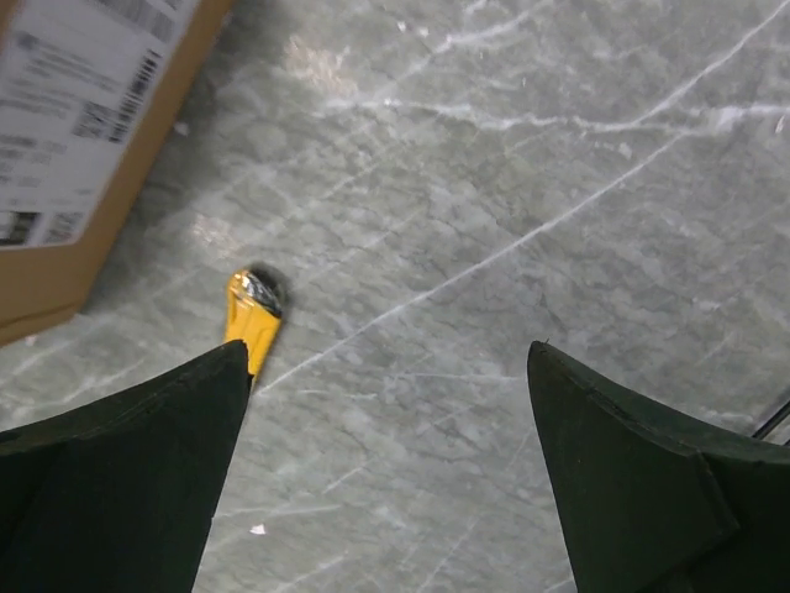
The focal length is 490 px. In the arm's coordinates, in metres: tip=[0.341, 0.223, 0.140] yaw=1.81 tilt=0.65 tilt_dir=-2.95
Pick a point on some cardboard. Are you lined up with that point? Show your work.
Cardboard: at (45, 281)
Where the gripper would land if lowered vertically: (389, 276)
Offset right in the image ≈ -0.153 m
Offset up in the image ≈ 0.010 m
Image right, in the arm's axes = (cos(yaw), sin(yaw)) = (cos(1.81), sin(1.81)) = (-0.237, 0.972)
Image up, in the arm's axes = (-sin(yaw), cos(yaw)) = (-0.972, -0.237)
Move = offset right × image right + offset up × image up = -0.153 × (-0.237, 0.972) + 0.010 × (-0.972, -0.237) = (0.027, -0.151) m
Target = tip + move = (0.341, 0.223) + (0.027, -0.151) = (0.368, 0.072) m
Length of the move = √(0.027² + (-0.151)²) = 0.153 m
Lined up (within 0.02 m)? 0.153 ≥ 0.02, so no
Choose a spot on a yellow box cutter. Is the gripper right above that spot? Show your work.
Yellow box cutter: at (256, 287)
Where the gripper would land if lowered vertically: (389, 276)
Offset right in the image ≈ -0.070 m
Offset up in the image ≈ -0.003 m
Image right, in the arm's axes = (cos(yaw), sin(yaw)) = (cos(1.81), sin(1.81)) = (-0.237, 0.972)
Image up, in the arm's axes = (-sin(yaw), cos(yaw)) = (-0.972, -0.237)
Move = offset right × image right + offset up × image up = -0.070 × (-0.237, 0.972) + (-0.003) × (-0.972, -0.237) = (0.020, -0.067) m
Target = tip + move = (0.341, 0.223) + (0.020, -0.067) = (0.361, 0.156) m
Length of the move = √(0.020² + (-0.067)²) = 0.070 m
Lined up (within 0.02 m)? 0.070 ≥ 0.02, so no
